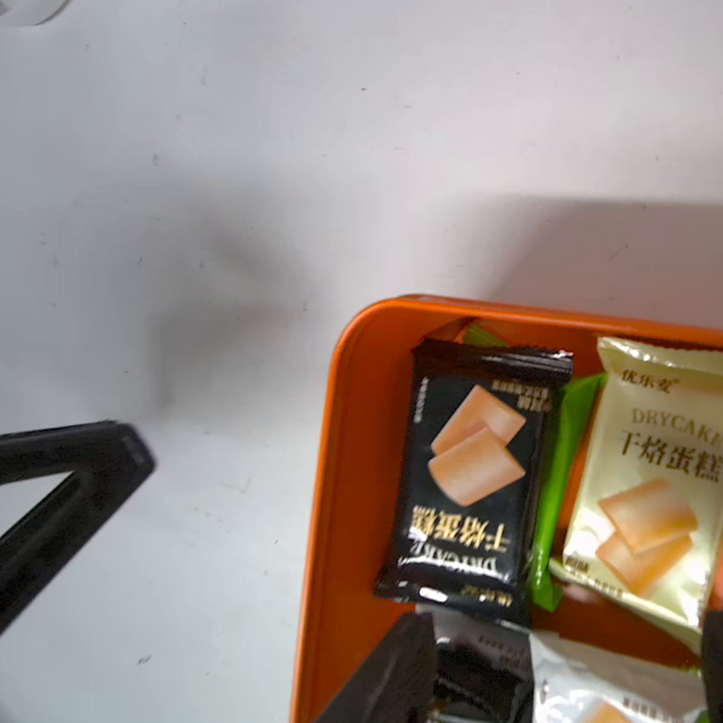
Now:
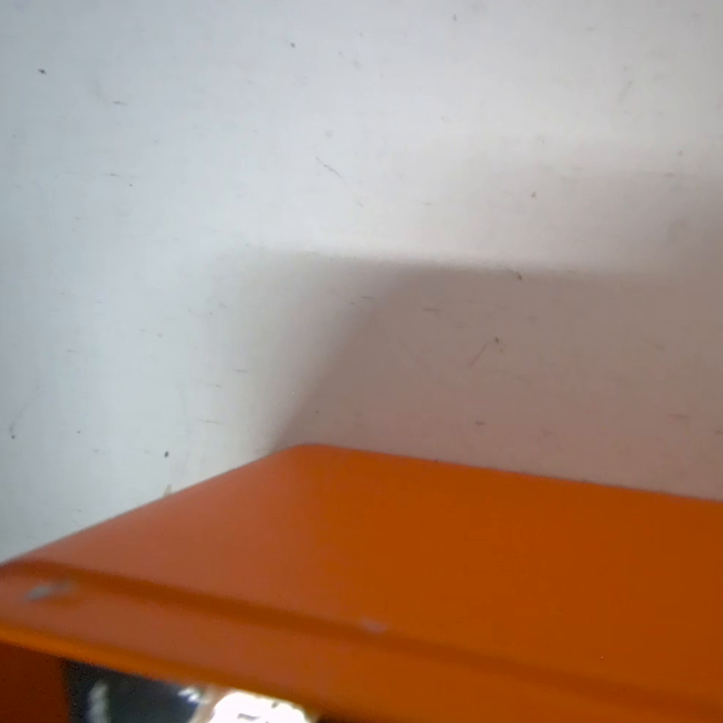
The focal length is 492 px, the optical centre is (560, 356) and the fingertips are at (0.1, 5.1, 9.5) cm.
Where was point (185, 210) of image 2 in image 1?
[438, 169]
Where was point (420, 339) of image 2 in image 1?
[578, 245]
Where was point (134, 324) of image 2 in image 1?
[396, 238]
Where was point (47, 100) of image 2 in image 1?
[361, 105]
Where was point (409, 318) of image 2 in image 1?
[572, 232]
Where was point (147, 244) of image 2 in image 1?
[411, 189]
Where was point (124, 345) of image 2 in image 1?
[388, 250]
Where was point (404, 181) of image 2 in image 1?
[577, 150]
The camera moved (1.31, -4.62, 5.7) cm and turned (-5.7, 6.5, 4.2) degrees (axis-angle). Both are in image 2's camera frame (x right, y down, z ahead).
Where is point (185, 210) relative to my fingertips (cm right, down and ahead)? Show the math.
In image 1: (438, 169)
Lens distortion: small
Without the rotation = (438, 169) rotated by (5.7, -6.5, -4.2) degrees = (353, 115)
Shift in x = 353 - 185 = 168 px
Pixels from centre = 353 - 560 = -207 px
Depth = (focal length * move right - pixels from centre * move ahead) / shift = (492 * 1.31 - (-207) * 5.7) / 168 = (644.52 - (-1179.9)) / 168 = 1824.42 / 168 = 10.9 cm
Right of the camera ≈ -8.4 cm
Down from the camera ≈ -3.0 cm
From the fingertips = (right, down, depth) - fingertips = (-8.4, -3.0, 10.9) - (0.1, 5.1, 9.5) = (-8.5, -8.1, 1.4) cm
Between the fingers? no
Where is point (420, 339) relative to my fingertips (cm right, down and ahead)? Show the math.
In image 1: (578, 245)
Lens distortion: small
Without the rotation = (578, 245) rotated by (5.7, -6.5, -4.2) degrees = (512, 193)
Shift in y = 193 - 339 = -146 px
Pixels from centre = 193 - 356 = -163 px
Depth = (focal length * move down - pixels from centre * move ahead) / shift = (492 * (-4.62) - (-163) * 5.7) / (-146) = (-2273.04 - (-929.1)) / (-146) = -1343.94 / (-146) = 9.2 cm
Right of the camera = (x - centre x) * depth / focal length = (420 - 560) * 9.2 / 492 = -2.6 cm
Down from the camera = (y - centre y) * depth / focal length = (339 - 356) * 9.2 / 492 = -0.3 cm
From the fingertips = (right, down, depth) - fingertips = (-2.6, -0.3, 9.2) - (0.1, 5.1, 9.5) = (-2.7, -5.4, -0.3) cm
Between the fingers? no
